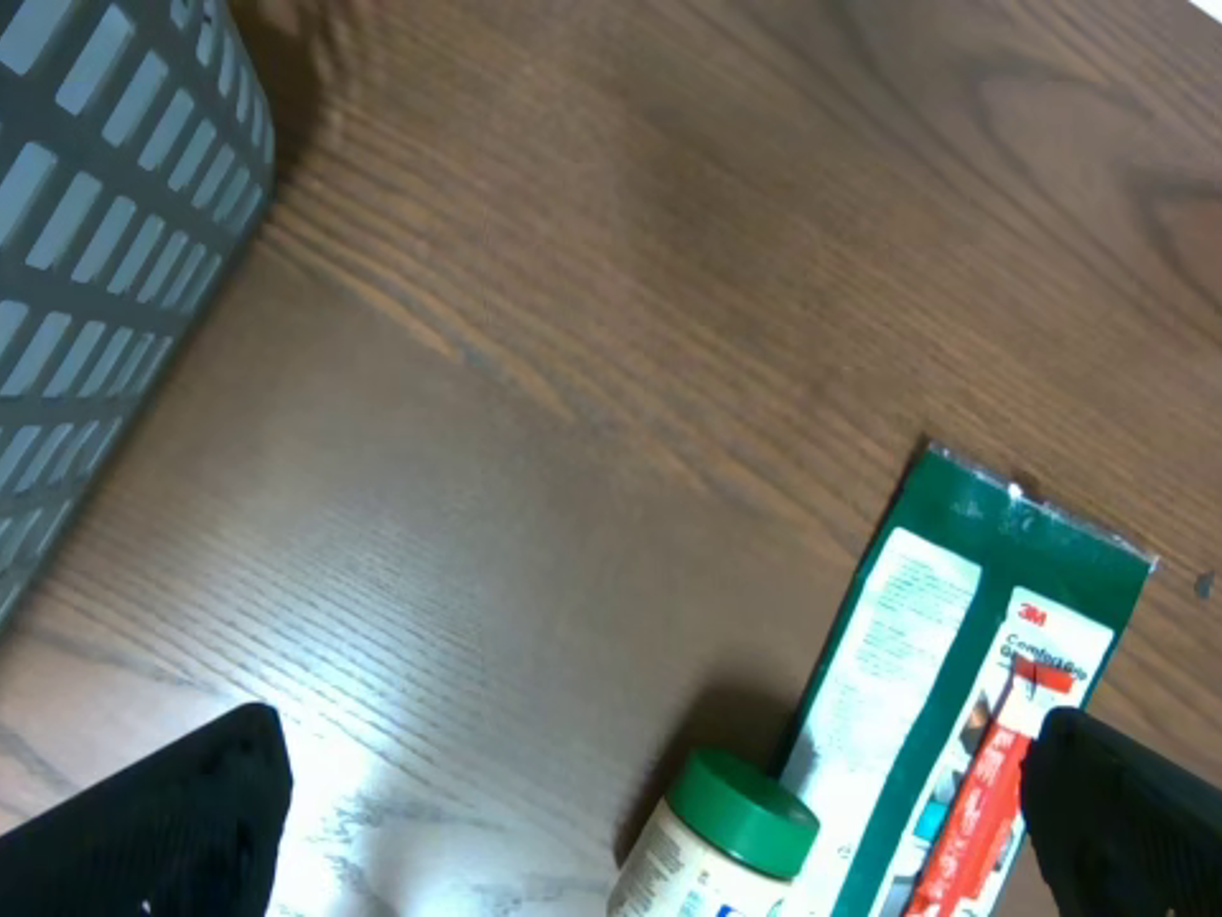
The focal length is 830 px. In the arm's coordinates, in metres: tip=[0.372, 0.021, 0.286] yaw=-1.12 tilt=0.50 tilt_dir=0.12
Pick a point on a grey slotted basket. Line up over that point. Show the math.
Grey slotted basket: pixel (52, 138)
Where the gripper would land: (535, 540)
Gap right in the image: about -0.119 m
Gap up in the image: about 0.108 m
Image right, in the arm's axes = (cos(yaw), sin(yaw)) = (cos(-1.12), sin(-1.12)) = (0.436, -0.900)
Image up, in the arm's axes = (-sin(yaw), cos(yaw)) = (0.900, 0.436)
Move = gap right * image right + gap up * image up = -0.119 * (0.436, -0.900) + 0.108 * (0.900, 0.436) = (0.045, 0.154) m
Goal = tip + move = (0.372, 0.021) + (0.045, 0.154) = (0.417, 0.175) m
Length of the move = sqrt(0.045^2 + 0.154^2) = 0.160 m
Already lined up (within 0.02 m)? 0.160 >= 0.02, so no
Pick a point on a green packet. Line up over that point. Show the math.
Green packet: pixel (996, 584)
Where the gripper would land: (535, 540)
Gap right in the image: about 0.226 m
Gap up in the image: about -0.022 m
Image right, in the arm's axes = (cos(yaw), sin(yaw)) = (cos(-1.12), sin(-1.12)) = (0.436, -0.900)
Image up, in the arm's axes = (-sin(yaw), cos(yaw)) = (0.900, 0.436)
Move = gap right * image right + gap up * image up = 0.226 * (0.436, -0.900) + (-0.022) * (0.900, 0.436) = (0.079, -0.213) m
Goal = tip + move = (0.372, 0.021) + (0.079, -0.213) = (0.451, -0.192) m
Length of the move = sqrt(0.079^2 + (-0.213)^2) = 0.227 m
Already lined up (within 0.02 m)? 0.227 >= 0.02, so no
